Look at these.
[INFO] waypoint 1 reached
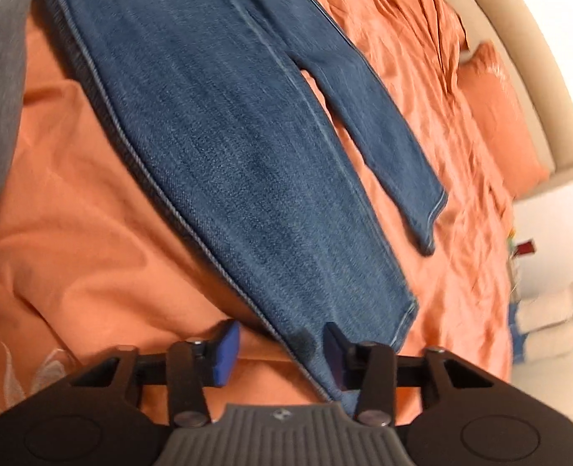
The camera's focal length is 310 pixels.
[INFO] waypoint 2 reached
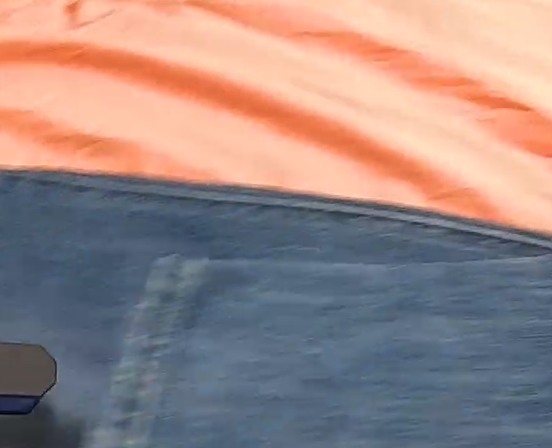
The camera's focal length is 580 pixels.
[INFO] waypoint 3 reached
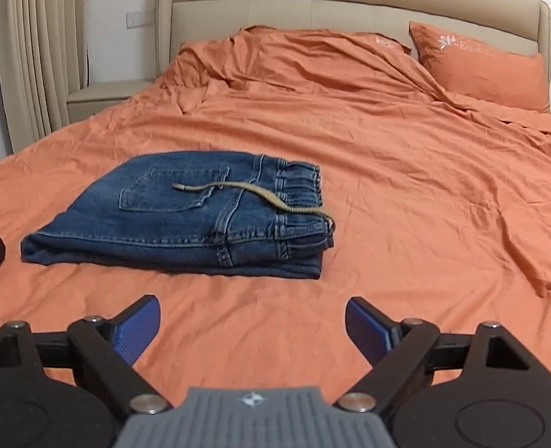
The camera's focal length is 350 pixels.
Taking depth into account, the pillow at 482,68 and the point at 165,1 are 137.9 cm apart.
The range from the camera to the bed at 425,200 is 52.2 cm.
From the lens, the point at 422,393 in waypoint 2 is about 20.6 cm away.
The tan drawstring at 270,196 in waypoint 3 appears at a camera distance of 41.8 cm.
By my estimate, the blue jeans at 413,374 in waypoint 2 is 21.3 cm from the camera.
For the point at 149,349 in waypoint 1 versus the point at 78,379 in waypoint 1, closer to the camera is the point at 78,379 in waypoint 1.
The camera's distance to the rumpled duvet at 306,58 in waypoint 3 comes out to 110.5 cm.
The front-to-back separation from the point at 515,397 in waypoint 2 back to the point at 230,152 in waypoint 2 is 14.1 cm.
